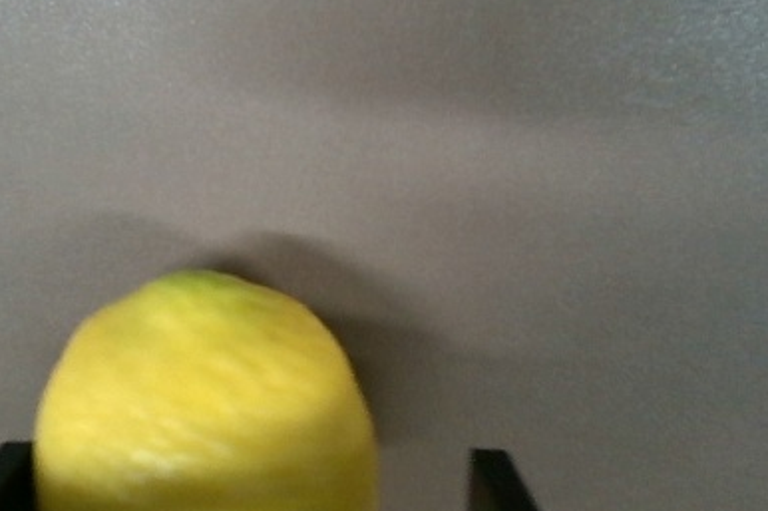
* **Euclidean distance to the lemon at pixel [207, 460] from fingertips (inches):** 2
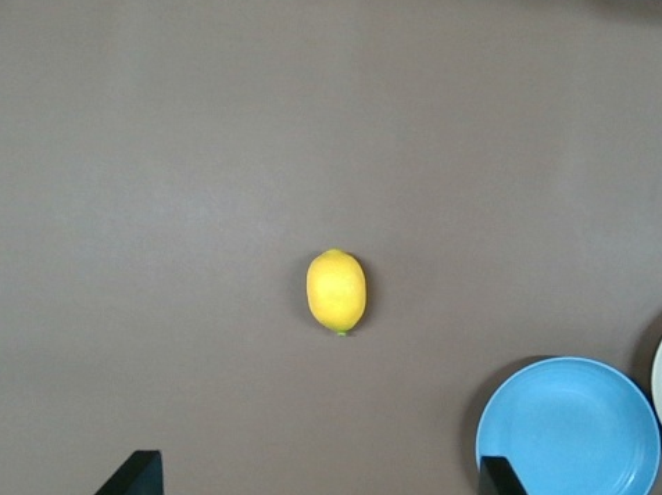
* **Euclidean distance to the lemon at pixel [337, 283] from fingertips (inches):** 16
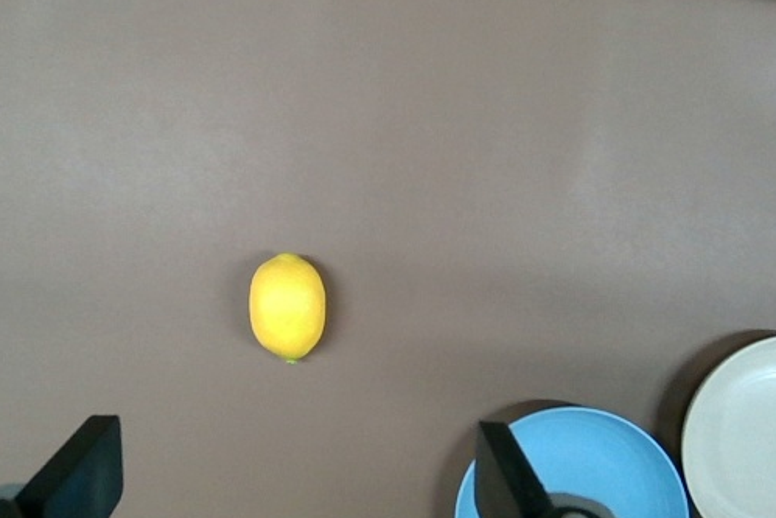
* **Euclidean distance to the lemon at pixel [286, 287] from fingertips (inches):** 13
